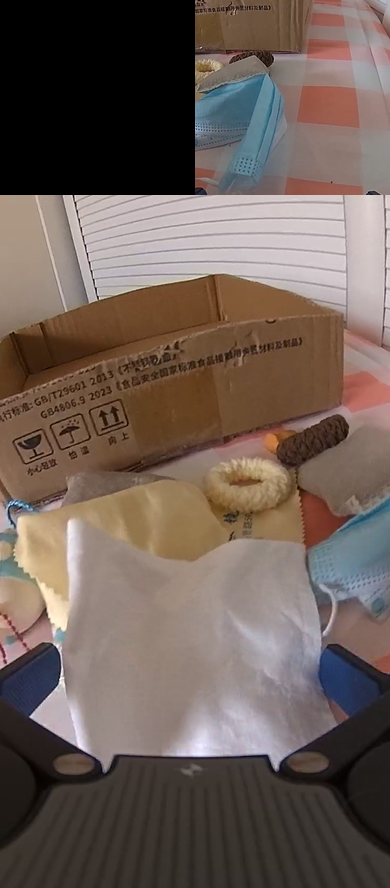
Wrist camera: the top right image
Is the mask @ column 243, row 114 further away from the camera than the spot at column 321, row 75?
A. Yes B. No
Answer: B.
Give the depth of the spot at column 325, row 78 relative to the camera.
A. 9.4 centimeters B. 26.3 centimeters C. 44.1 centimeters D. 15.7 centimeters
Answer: B.
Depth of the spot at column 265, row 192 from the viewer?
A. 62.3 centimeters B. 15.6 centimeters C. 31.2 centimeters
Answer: B.
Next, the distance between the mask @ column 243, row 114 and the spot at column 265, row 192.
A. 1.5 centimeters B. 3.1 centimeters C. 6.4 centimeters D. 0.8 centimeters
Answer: C.
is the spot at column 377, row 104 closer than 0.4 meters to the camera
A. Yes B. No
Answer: A.
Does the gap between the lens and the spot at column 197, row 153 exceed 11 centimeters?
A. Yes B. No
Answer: A.
